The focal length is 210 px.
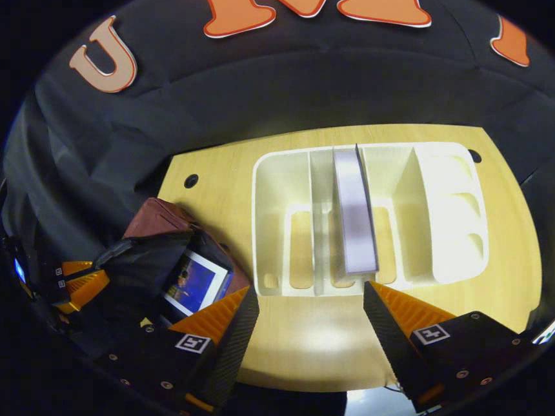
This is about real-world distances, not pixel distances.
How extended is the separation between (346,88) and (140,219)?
1.861 feet

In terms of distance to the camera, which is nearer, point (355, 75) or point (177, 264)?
point (355, 75)

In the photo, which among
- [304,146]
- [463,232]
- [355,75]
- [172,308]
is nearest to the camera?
[463,232]

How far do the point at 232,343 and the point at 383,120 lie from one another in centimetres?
58.8

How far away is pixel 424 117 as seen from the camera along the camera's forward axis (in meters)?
0.392

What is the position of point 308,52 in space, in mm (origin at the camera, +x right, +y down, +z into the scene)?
(42, -299, 255)

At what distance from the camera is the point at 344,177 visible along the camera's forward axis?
201mm

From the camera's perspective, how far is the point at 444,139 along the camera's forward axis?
0.410m

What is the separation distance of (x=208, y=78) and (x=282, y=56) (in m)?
0.160

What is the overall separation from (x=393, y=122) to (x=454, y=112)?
186 mm

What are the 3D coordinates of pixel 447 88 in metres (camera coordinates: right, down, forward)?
(0.347, -0.289, 0.250)

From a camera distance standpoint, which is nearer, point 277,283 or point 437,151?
point 437,151

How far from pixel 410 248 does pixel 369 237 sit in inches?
7.99

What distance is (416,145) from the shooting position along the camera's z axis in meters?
0.239

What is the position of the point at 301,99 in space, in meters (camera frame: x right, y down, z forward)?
(0.045, -0.268, 0.392)

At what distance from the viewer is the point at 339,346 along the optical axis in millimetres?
290

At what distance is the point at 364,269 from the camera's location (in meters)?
0.150

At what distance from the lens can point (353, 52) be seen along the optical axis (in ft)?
0.778

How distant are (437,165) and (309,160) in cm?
19.6

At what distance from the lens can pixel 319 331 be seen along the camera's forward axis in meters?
0.316

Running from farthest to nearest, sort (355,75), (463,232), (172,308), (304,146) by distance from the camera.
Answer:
(304,146) → (172,308) → (355,75) → (463,232)

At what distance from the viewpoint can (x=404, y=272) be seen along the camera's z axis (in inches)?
12.25

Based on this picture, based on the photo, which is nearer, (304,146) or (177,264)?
(177,264)
